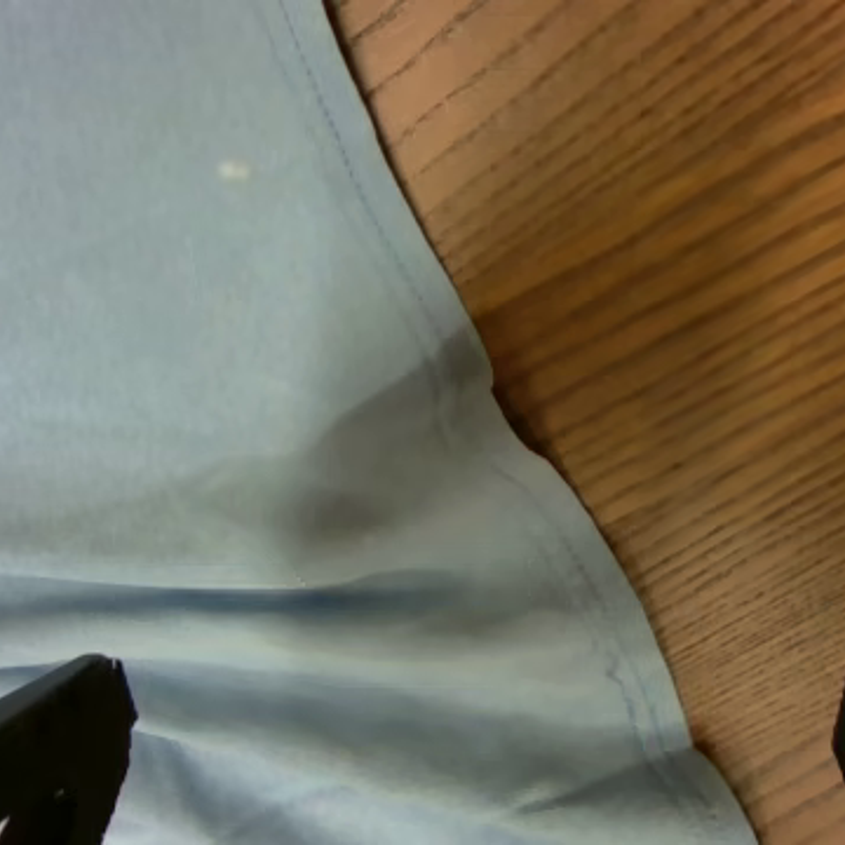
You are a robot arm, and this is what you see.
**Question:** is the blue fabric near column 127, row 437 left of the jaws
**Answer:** Yes.

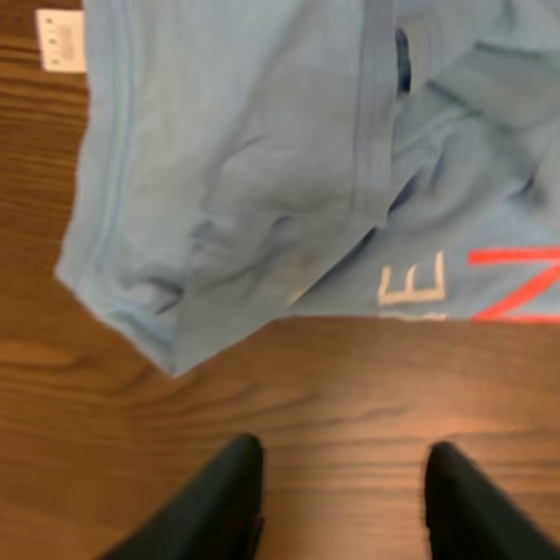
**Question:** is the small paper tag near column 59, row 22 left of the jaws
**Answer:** Yes.

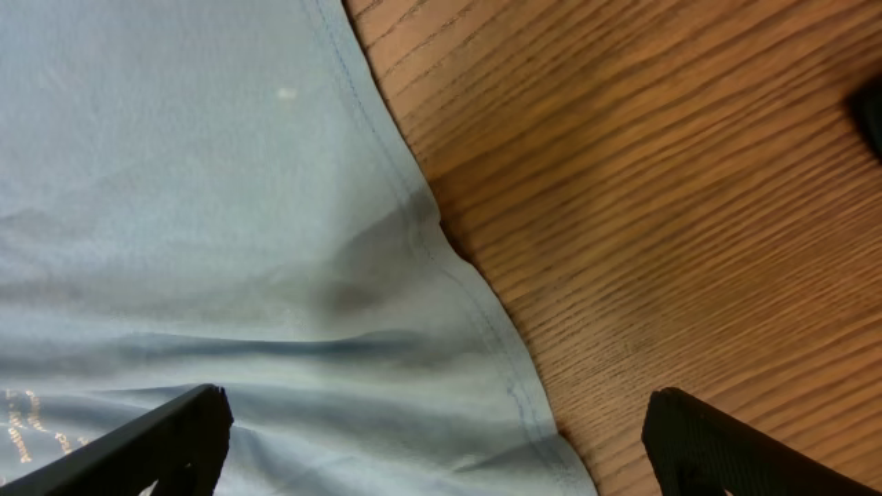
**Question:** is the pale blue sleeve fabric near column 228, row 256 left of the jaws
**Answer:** Yes.

